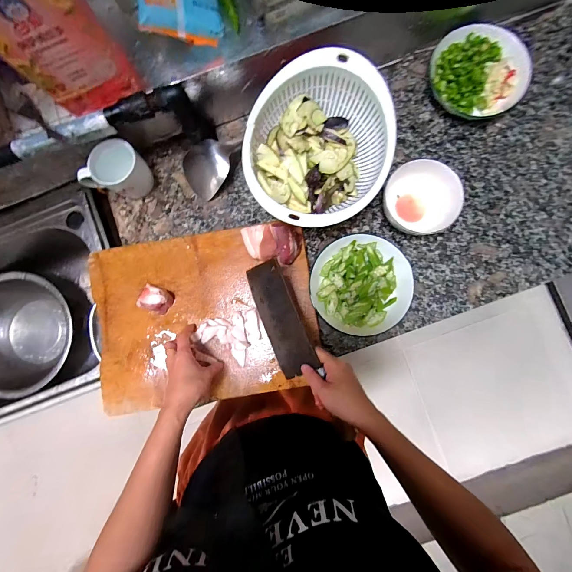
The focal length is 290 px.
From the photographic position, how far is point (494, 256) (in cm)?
51.7

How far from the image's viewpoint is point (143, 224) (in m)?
0.542

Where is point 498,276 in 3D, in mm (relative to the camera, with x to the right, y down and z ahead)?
(380, -17, 512)

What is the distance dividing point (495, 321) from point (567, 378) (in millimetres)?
338

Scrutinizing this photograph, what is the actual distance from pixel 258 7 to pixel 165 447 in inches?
23.92

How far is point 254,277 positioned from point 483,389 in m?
1.463

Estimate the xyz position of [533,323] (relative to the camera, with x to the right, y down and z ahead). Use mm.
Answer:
(1066, 164, 1232)

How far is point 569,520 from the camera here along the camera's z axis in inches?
35.25

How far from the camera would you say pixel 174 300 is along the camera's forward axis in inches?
20.16

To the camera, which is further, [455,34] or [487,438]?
[487,438]

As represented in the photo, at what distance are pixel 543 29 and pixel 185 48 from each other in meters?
0.660

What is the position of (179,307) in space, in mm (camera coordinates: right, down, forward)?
(-192, 39, 514)

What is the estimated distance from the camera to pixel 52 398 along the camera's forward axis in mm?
533

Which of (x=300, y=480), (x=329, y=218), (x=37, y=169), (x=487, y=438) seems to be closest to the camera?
(x=300, y=480)

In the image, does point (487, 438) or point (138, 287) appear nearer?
point (138, 287)

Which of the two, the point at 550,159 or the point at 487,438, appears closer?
the point at 550,159

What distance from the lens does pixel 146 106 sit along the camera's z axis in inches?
16.70

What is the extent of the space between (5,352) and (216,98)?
766mm

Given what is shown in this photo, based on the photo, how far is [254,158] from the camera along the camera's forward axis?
470mm

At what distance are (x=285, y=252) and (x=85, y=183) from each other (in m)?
0.374

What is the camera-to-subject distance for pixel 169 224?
0.542 meters

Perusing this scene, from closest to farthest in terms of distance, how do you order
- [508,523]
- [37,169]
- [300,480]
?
[300,480], [37,169], [508,523]

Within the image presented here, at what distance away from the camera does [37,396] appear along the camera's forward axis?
54.1 centimetres
